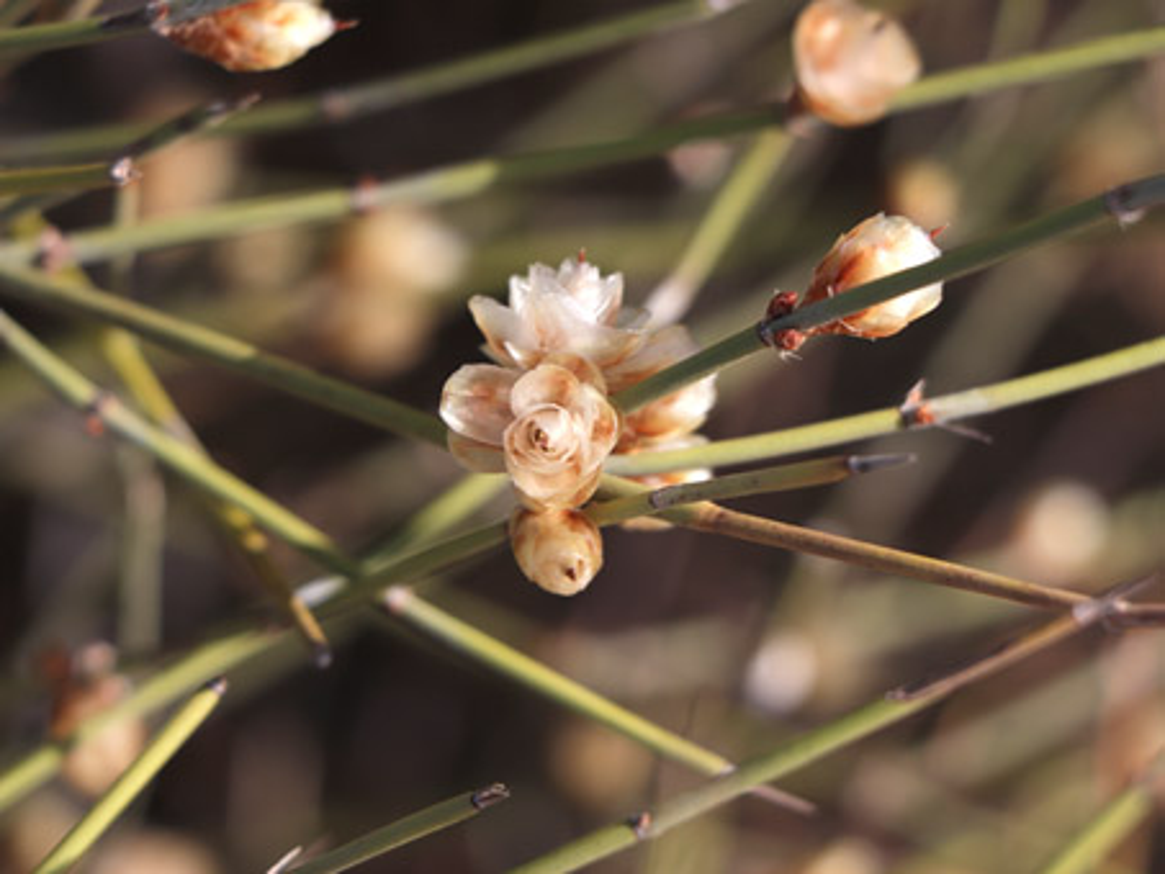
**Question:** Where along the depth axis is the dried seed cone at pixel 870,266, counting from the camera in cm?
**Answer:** Looks like 10.7 cm.

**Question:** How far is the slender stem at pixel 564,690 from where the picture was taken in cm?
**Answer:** Roughly 12.8 cm from the viewpoint.

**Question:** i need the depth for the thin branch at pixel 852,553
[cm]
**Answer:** Somewhere near 10.6 cm.

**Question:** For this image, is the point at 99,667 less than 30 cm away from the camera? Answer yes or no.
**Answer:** Yes

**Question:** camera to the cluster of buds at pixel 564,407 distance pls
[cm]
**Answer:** 10.9 cm or so.

